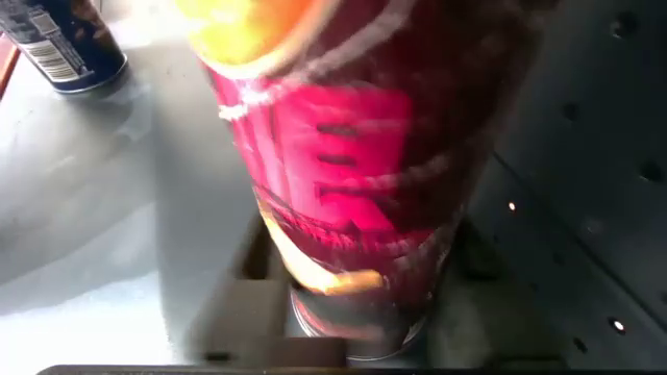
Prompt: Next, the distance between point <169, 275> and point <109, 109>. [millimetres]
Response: 175

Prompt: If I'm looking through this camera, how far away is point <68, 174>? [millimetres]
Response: 238

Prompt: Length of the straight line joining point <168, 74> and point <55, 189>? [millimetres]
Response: 131

